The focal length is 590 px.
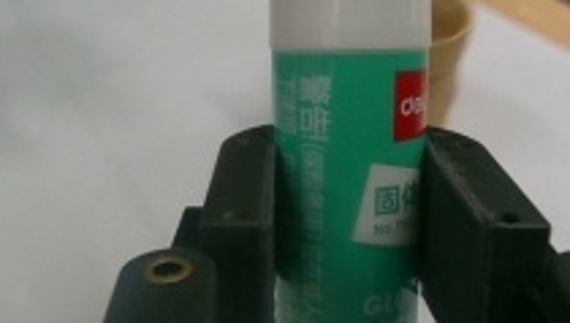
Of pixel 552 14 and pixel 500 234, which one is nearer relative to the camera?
pixel 500 234

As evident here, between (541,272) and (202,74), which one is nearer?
(541,272)

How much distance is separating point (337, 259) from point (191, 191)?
0.708 ft

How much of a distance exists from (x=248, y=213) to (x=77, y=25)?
390 millimetres

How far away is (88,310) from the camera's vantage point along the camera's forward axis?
24.7 cm

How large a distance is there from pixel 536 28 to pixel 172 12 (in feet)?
0.931

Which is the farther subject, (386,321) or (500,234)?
(386,321)

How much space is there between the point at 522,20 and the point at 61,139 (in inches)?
14.18

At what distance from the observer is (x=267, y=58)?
39.5cm

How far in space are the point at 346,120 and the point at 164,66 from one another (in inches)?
12.50

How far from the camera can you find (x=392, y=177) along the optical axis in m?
0.091

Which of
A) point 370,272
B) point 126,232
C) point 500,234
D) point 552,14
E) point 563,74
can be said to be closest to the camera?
point 500,234

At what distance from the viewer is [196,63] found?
39.0 cm

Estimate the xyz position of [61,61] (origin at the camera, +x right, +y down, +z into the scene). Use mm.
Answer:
(-148, -67, 389)

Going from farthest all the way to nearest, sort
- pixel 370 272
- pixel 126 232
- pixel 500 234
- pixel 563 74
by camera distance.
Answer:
pixel 563 74 > pixel 126 232 > pixel 370 272 > pixel 500 234

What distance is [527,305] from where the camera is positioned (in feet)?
0.244

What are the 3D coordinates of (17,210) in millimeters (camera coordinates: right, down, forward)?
(-130, 24, 290)

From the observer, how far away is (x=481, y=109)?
0.351m

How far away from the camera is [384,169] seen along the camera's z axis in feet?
0.295

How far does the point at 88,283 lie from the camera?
25.8cm

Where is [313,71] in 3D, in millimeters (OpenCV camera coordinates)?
(4, -14, 88)

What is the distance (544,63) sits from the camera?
0.388 metres
